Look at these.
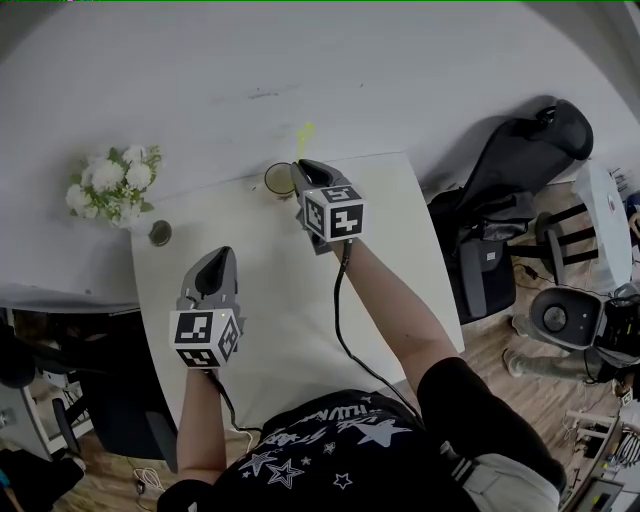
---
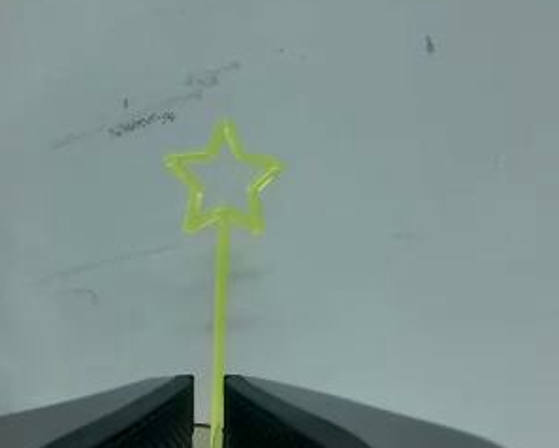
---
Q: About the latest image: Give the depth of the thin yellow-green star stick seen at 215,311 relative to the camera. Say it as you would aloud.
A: Seven inches.
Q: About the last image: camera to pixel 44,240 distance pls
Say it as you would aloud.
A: Seven inches.
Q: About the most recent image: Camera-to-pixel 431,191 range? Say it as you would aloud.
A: Six inches.
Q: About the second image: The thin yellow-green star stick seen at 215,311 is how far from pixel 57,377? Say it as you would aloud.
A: Seven inches.
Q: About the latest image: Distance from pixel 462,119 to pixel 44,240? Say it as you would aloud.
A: Twelve inches.
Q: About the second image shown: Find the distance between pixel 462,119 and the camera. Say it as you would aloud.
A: Six inches.
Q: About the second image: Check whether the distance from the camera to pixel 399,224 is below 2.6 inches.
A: No.
